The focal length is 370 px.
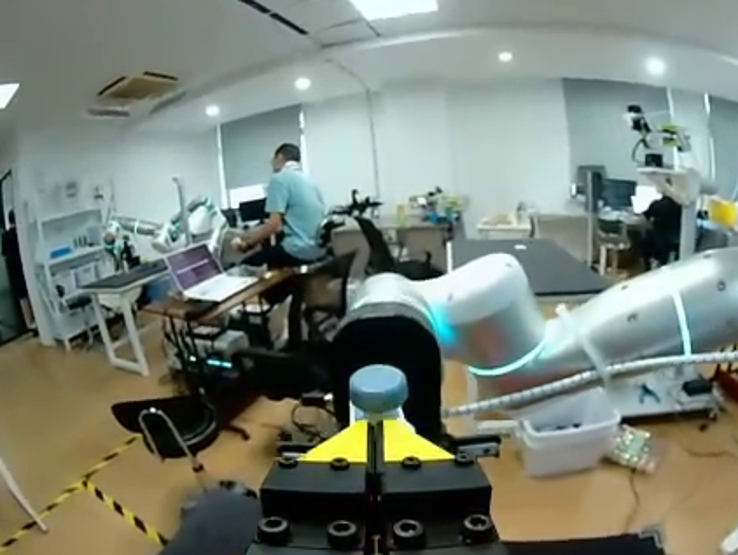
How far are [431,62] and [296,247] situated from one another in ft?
9.102

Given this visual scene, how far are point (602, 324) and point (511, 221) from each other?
313.1 centimetres

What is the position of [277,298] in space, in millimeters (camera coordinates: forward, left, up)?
(2424, 611, -140)

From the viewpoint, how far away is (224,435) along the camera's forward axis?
1.802 metres

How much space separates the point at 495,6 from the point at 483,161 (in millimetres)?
2305

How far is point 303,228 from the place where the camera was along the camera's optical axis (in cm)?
225.1

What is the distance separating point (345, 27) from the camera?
105.69 inches

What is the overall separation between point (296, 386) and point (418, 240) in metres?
2.449

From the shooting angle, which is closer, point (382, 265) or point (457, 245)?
point (457, 245)

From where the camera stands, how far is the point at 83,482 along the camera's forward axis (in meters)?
1.301

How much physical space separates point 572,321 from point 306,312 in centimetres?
118.0

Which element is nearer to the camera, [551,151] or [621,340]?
[621,340]

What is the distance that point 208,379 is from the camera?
85.50 inches

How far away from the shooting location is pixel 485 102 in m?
4.208

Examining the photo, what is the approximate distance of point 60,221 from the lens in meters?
3.222

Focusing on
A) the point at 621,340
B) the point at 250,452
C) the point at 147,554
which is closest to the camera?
the point at 621,340

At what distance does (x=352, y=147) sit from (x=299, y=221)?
10.538 feet

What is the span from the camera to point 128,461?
154.0cm

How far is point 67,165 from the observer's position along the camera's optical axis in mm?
3210

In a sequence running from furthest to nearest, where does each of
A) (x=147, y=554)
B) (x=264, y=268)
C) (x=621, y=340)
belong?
(x=264, y=268), (x=147, y=554), (x=621, y=340)

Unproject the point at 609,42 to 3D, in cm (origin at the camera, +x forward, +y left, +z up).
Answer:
(244.0, -226.9, 224.2)

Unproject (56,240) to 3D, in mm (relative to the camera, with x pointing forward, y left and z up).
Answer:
(3170, 3633, 445)

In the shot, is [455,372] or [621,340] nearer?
[621,340]
